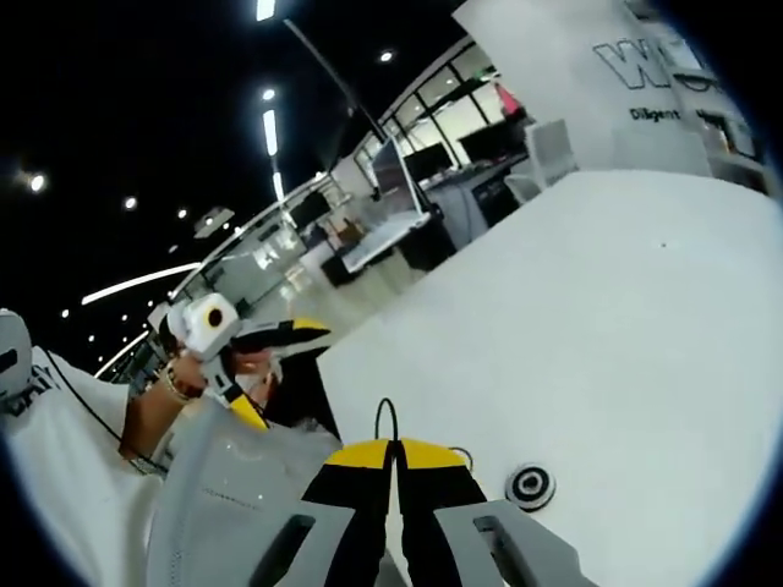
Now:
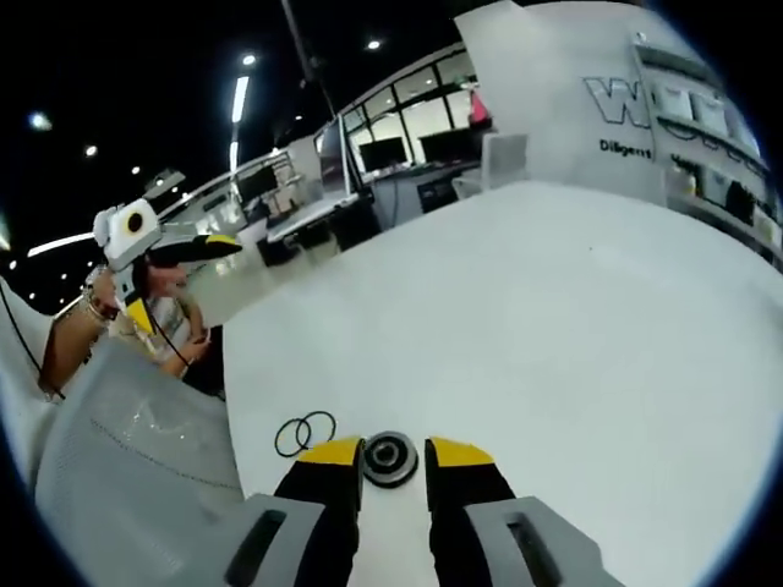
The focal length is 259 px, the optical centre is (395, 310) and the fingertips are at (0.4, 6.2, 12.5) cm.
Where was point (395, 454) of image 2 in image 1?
[539, 483]
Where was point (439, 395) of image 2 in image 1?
[564, 419]
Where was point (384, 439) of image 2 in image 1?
[528, 470]
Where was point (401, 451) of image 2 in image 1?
[544, 480]
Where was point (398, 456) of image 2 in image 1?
[541, 485]
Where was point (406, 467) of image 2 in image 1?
[547, 493]
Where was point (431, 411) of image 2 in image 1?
[558, 436]
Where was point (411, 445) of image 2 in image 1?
[550, 473]
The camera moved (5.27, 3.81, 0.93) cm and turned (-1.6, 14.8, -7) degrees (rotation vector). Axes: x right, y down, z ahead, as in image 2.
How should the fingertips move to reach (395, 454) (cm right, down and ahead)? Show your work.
In image 1: (539, 483)
Lens distortion: too large to triangulate
Depth ≈ 16.3 cm
Right of the camera ≈ 0.0 cm
Down from the camera ≈ 10.2 cm
Offset = (right, down, depth) - fingertips = (0.0, 10.2, 16.3) - (0.4, 6.2, 12.5) = (-0.4, 4.0, 3.8) cm
If I closed now, would that point be between the fingertips? no
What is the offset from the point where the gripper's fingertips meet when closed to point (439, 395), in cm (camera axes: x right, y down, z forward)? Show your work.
In image 1: (564, 419)
Lens distortion: too large to triangulate
Depth ≈ 22.1 cm
Right of the camera ≈ 4.0 cm
Down from the camera ≈ 7.6 cm
Offset = (right, down, depth) - fingertips = (4.0, 7.6, 22.1) - (0.4, 6.2, 12.5) = (3.6, 1.4, 9.6) cm
If I closed now, would that point be between the fingertips? no
